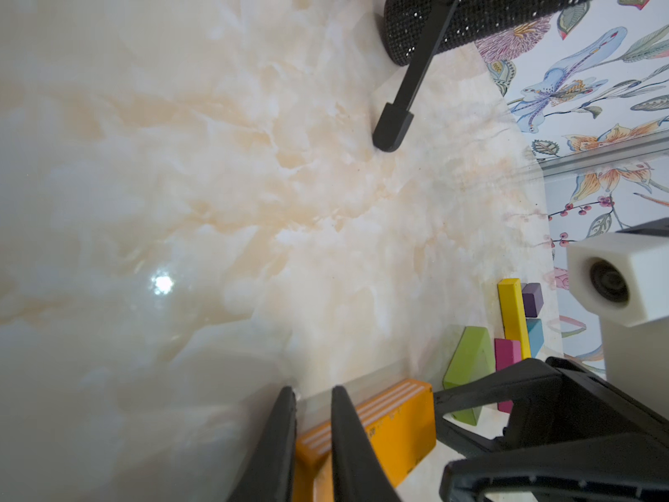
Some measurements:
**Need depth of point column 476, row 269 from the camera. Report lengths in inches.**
Roughly 10.5 inches.

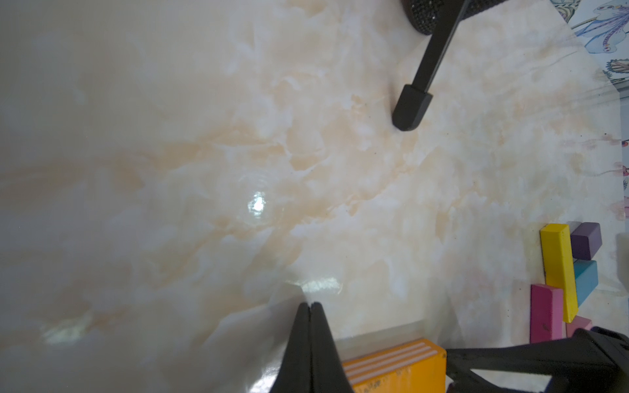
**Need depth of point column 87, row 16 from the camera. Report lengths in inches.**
Roughly 2.6 inches.

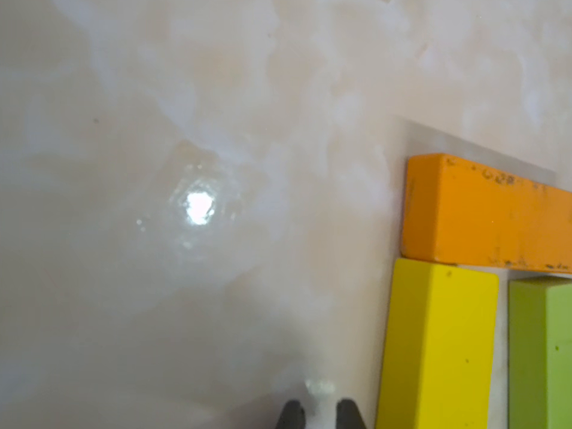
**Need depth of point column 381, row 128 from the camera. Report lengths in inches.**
Roughly 4.4 inches.

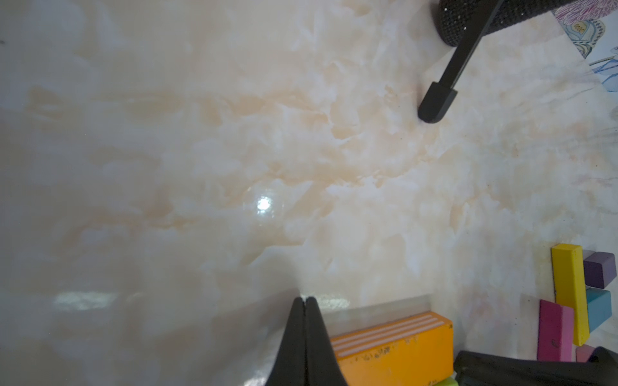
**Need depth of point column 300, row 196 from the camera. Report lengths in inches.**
Roughly 4.0 inches.

